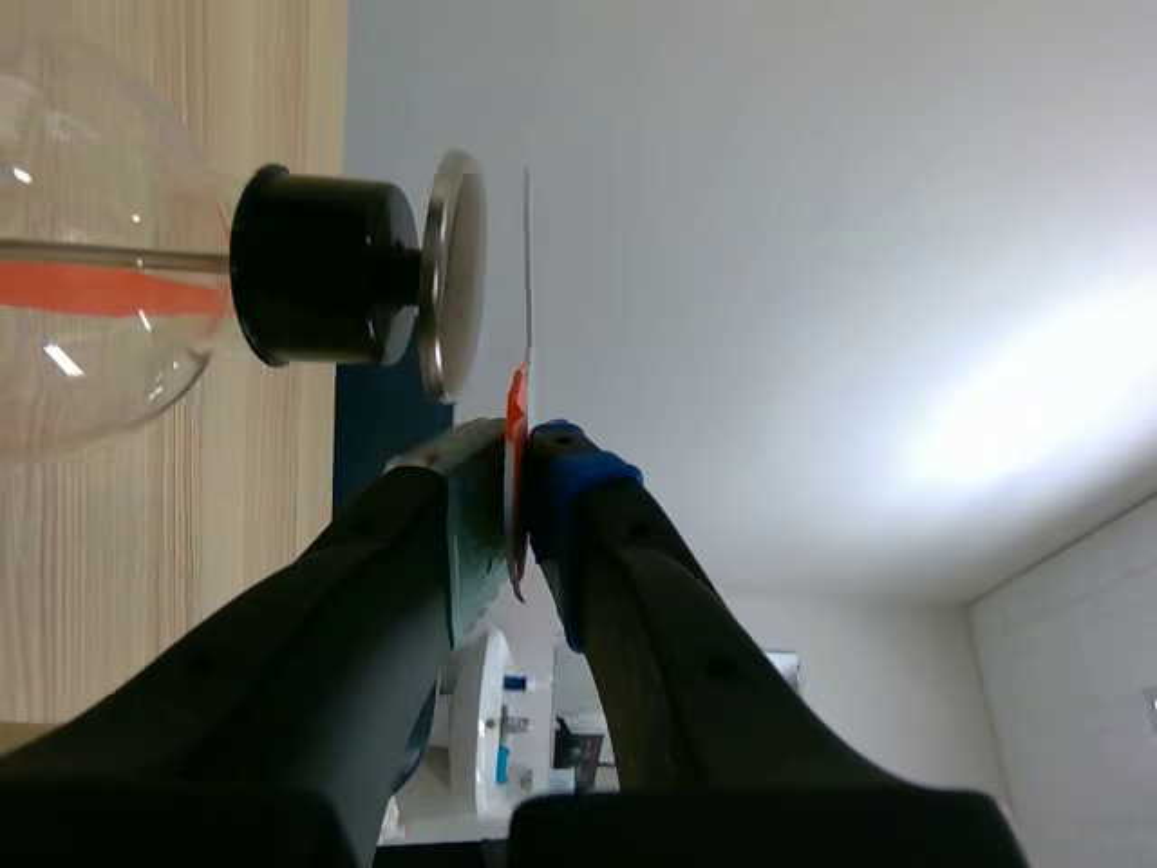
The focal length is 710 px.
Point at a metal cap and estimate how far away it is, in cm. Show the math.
Location: (454, 272)
Opposite edges: (448, 400), (457, 151)
Size in pixels = sqrt((457 - 448)**2 + (400 - 151)**2) = 249 px
Physical size ~ 4.5 cm
Distance from the camera = focal length * physical size / size in pixels = 710 * 4.5 / 249 = 12.8 cm
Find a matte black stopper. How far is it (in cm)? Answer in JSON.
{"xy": [317, 263], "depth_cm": 12.6}
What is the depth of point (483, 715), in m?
2.40
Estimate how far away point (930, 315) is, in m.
1.39
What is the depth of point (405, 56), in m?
0.98
